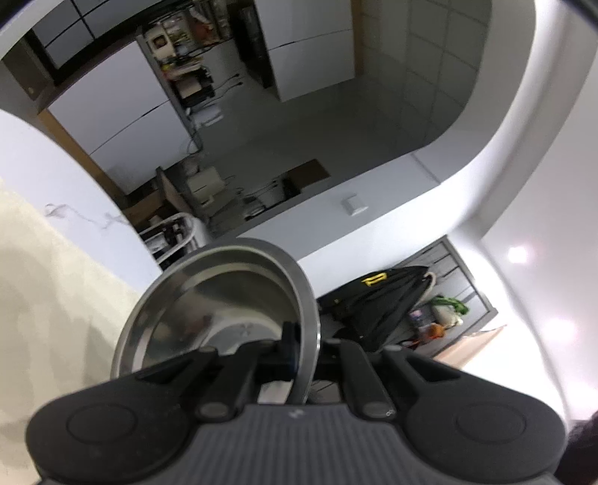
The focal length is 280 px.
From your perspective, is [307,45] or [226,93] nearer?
[307,45]

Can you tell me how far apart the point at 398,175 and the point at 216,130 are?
1.767m

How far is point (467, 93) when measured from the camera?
1.188 metres

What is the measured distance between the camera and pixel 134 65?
1063 millimetres

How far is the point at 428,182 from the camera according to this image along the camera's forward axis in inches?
47.28

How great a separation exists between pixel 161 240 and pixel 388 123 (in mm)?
2089

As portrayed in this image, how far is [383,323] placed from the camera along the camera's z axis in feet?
5.547

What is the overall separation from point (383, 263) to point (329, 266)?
2.046 ft

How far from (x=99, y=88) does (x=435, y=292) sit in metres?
2.614

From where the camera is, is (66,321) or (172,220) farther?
(172,220)

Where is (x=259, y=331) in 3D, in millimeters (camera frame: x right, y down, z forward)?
(-22, 43, 173)

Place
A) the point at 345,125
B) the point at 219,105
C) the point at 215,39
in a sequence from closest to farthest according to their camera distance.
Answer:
the point at 215,39, the point at 219,105, the point at 345,125

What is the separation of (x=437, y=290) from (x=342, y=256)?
3.253 feet

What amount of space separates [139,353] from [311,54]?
7.183 feet

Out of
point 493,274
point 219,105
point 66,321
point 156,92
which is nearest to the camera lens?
point 66,321

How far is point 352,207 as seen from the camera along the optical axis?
1.189m

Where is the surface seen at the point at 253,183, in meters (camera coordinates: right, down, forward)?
(-0.369, -0.716, 2.367)

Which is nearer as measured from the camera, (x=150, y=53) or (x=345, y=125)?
(x=150, y=53)

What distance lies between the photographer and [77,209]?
0.239 meters

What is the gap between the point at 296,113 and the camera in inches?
97.98

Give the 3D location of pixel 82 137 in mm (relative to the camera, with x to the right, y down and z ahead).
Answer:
(-1350, -804, 1226)

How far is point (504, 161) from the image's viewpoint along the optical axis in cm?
131.8

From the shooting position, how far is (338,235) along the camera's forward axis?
1.164 m
